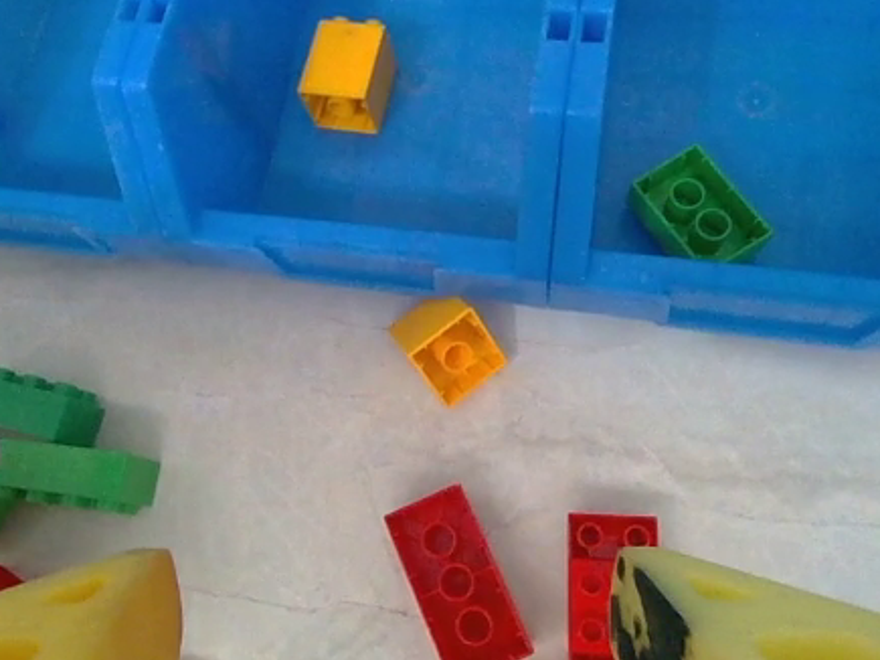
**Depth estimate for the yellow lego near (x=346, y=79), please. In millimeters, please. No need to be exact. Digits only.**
351

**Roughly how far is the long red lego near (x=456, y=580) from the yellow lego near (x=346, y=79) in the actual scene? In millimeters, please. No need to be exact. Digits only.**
212

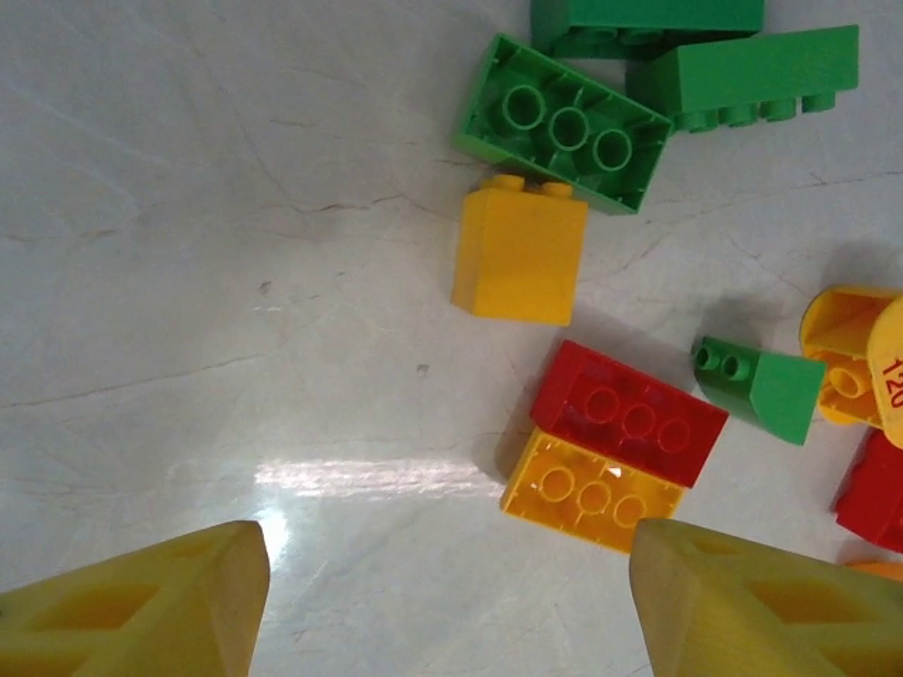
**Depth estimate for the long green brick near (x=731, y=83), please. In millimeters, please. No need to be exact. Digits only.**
169

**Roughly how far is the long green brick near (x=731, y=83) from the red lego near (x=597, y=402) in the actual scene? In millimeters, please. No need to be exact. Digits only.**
109

